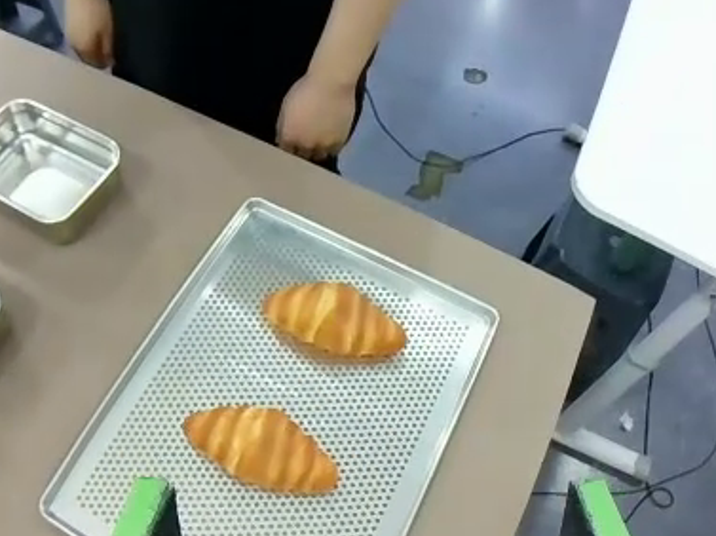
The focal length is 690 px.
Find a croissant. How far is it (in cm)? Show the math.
Position in the image: (257, 445)
Opposite edges: (211, 410), (321, 492)
Span in pixels = sqrt((321 - 211)^2 + (492 - 410)^2) = 137 px
Real span: about 12.3 cm
Distance from the camera = focal length * real span / span in pixels = 690 * 12.3 / 137 = 61.9 cm
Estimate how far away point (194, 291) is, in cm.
69.7
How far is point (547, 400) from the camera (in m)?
0.696
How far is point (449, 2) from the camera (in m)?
2.401
